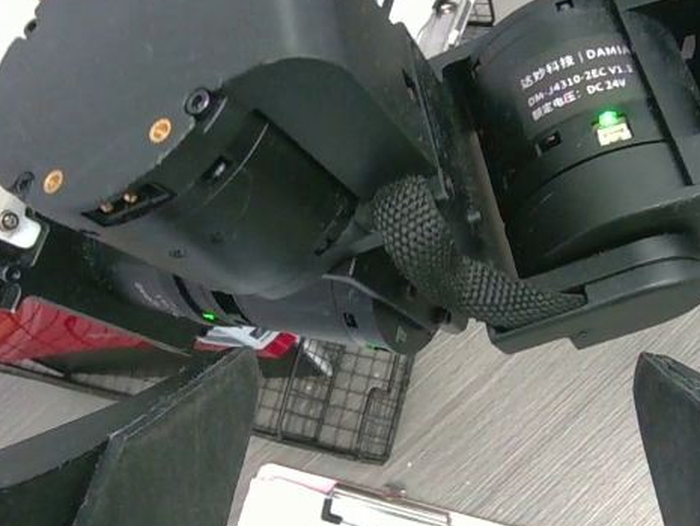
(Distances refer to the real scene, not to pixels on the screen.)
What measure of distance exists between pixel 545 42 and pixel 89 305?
0.158 meters

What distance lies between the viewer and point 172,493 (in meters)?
0.110

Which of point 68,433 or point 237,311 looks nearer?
point 68,433

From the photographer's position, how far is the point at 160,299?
0.687 feet

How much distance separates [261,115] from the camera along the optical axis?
10.7 centimetres

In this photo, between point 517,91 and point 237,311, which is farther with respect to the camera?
point 237,311

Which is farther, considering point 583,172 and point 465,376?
point 465,376

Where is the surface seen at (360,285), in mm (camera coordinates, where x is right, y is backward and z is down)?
(3, -145, 5)

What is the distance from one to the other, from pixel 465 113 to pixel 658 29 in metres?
0.054

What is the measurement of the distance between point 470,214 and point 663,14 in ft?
0.230

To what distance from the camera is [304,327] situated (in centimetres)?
18.3

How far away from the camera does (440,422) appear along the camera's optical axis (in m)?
0.477

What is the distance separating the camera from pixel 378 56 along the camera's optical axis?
11.7 cm

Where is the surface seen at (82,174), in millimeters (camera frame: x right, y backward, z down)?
(-43, -114, -14)

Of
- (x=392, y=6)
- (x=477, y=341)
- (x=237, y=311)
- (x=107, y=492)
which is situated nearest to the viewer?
(x=107, y=492)

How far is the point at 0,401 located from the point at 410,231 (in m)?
0.595

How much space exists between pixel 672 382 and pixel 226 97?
0.303ft

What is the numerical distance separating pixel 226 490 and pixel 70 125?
0.074 metres

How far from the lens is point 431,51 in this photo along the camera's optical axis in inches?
18.20

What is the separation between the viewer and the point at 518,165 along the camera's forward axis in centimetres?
15.6

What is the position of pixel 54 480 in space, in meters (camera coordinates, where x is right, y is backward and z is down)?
(-0.034, -0.081, 0.025)

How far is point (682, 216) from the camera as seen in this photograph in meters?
0.132

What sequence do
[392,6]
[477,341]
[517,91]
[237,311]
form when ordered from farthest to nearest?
1. [477,341]
2. [392,6]
3. [237,311]
4. [517,91]
